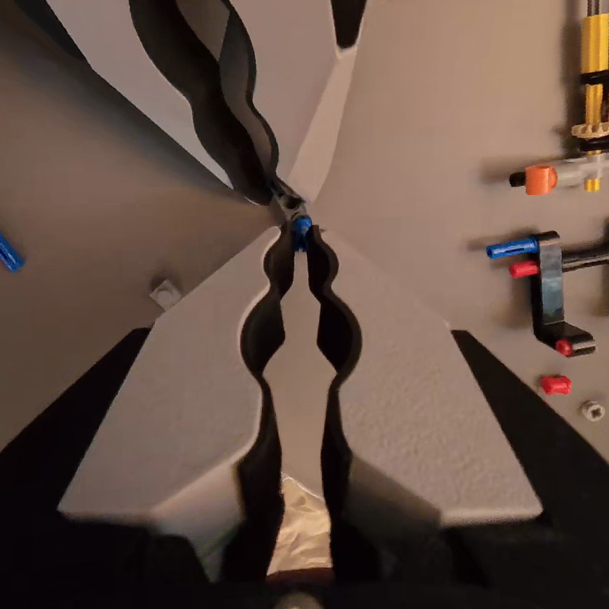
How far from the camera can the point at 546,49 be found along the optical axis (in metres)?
0.16

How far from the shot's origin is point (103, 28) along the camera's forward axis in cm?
10.5

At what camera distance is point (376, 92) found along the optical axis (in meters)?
0.16

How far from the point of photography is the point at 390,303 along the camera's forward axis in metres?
0.10

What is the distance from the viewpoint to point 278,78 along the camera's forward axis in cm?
10.5

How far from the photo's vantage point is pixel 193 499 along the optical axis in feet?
0.22

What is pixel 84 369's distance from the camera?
18.5cm

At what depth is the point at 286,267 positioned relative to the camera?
12.4 centimetres

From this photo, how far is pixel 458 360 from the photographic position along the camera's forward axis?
8.8 cm

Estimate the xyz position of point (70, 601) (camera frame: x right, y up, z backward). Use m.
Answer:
(-0.026, -0.032, -0.056)
